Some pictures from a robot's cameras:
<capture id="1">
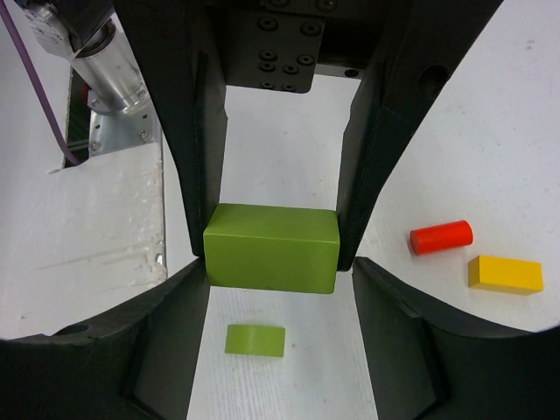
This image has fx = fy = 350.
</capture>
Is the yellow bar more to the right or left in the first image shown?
right
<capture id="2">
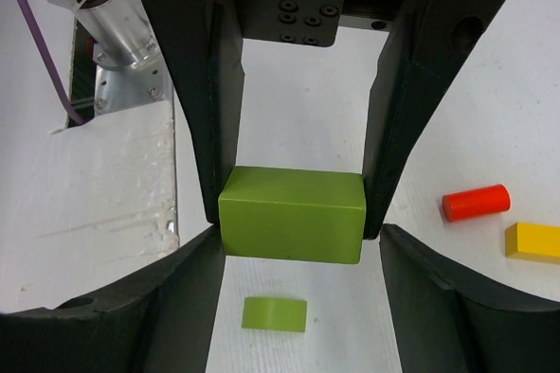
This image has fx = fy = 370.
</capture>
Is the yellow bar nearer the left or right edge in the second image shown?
right
